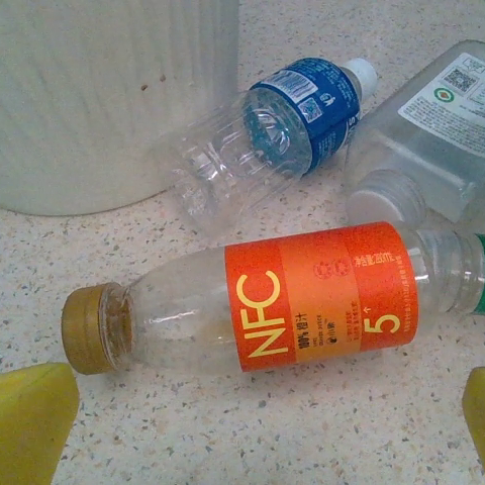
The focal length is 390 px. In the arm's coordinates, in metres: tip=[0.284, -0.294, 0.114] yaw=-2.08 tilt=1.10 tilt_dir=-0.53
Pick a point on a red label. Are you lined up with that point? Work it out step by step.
Red label: at (327, 293)
Spot straight below the gripper: (262, 452)
Offset right in the image: about 0.025 m
Offset up in the image: about 0.049 m
Image right, in the arm's axes = (cos(yaw), sin(yaw)) = (cos(-2.08), sin(-2.08)) = (-0.487, -0.873)
Image up, in the arm's axes = (-sin(yaw), cos(yaw)) = (0.873, -0.487)
Move = offset right * image right + offset up * image up = 0.025 * (-0.487, -0.873) + 0.049 * (0.873, -0.487) = (0.031, -0.046) m
New position = tip + move = (0.284, -0.294) + (0.031, -0.046) = (0.315, -0.340) m
Distance to move = sqrt(0.031^2 + (-0.046)^2) = 0.055 m
Lined up (within 0.02 m)? 0.055 >= 0.02, so no
